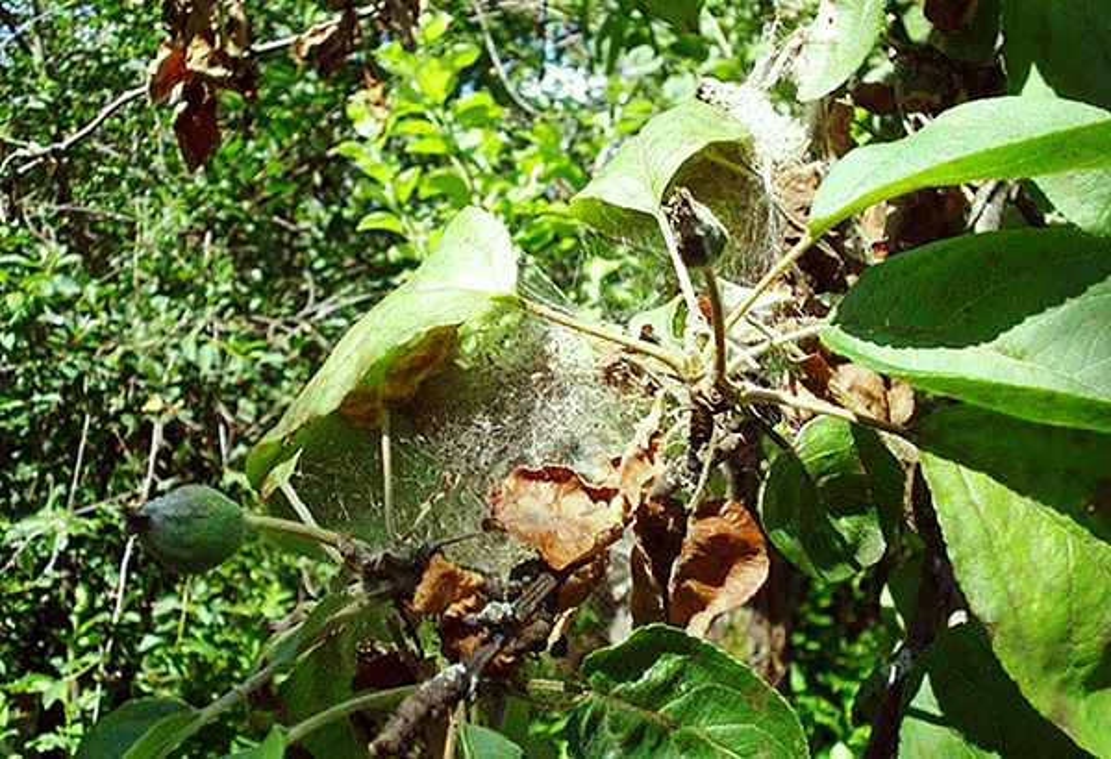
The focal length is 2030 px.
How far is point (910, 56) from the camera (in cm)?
46.4
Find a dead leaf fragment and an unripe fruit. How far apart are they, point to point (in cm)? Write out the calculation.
Dead leaf fragment: at (717, 565), depth ≈ 35.7 cm
Unripe fruit: at (189, 528), depth ≈ 32.7 cm
Difference across the image ≈ 8.8 cm
Depth difference = 35.7 - 32.7 = 3.0 cm
Straight-line distance = sqrt(difference across the image^2 + depth difference^2) = sqrt(8.8^2 + 3.0^2) = 9.3 cm
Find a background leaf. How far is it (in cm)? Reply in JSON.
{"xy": [402, 334], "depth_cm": 34.7}
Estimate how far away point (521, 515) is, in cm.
33.5
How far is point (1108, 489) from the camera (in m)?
0.328
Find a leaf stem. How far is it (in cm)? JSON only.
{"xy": [600, 334], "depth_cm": 36.0}
